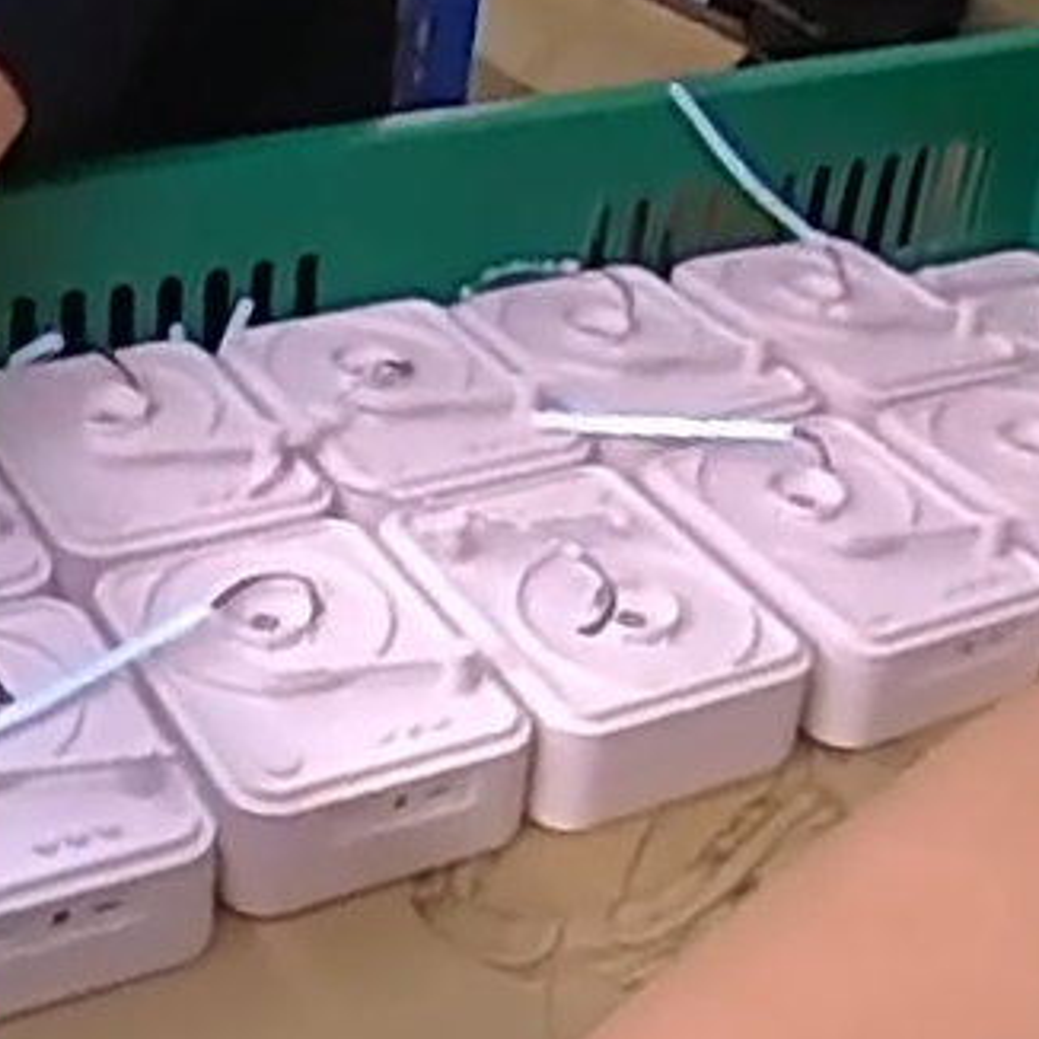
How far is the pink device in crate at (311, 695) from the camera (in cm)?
64.0
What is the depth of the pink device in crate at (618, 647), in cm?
67.5
